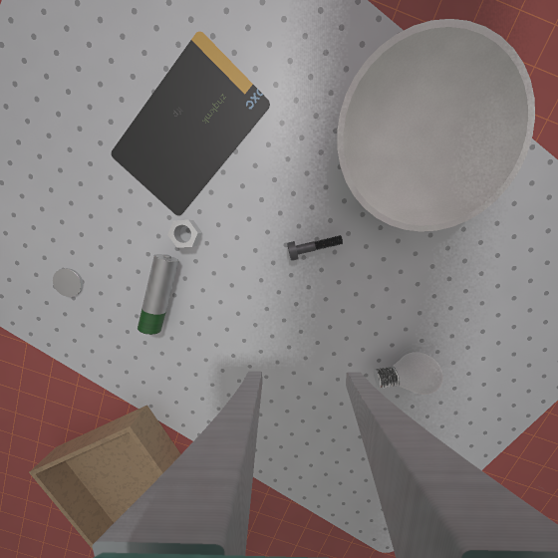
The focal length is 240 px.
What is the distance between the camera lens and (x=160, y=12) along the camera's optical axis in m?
0.13

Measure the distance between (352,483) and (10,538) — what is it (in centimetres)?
29.8

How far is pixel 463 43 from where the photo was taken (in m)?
0.11

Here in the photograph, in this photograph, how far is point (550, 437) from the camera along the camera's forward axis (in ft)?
0.56

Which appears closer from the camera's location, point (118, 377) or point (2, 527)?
point (118, 377)

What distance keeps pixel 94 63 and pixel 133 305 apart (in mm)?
143

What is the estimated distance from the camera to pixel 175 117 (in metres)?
0.14

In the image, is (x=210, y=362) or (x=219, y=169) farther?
(x=210, y=362)

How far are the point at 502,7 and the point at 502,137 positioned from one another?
2.79 inches

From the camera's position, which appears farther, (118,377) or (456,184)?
(118,377)

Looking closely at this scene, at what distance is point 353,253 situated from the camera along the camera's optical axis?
0.15m

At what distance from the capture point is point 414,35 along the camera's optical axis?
10.6cm

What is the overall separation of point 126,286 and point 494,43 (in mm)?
232

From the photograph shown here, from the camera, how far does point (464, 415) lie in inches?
6.68

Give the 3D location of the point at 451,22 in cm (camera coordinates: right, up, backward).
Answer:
(7.6, 11.2, -10.4)

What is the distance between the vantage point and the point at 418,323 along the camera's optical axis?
158mm

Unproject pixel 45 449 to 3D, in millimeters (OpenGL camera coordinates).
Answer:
(-184, -134, -187)
